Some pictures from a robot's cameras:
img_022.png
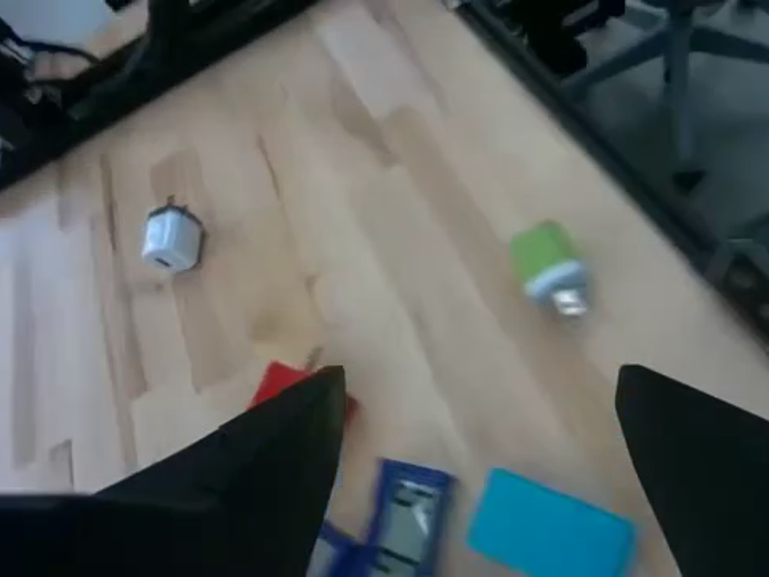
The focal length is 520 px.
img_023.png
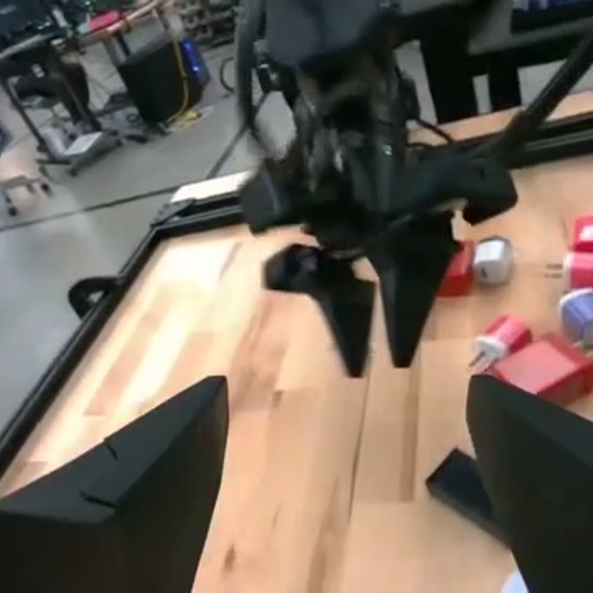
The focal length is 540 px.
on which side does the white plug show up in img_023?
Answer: Right.
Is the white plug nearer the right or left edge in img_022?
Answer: Left.
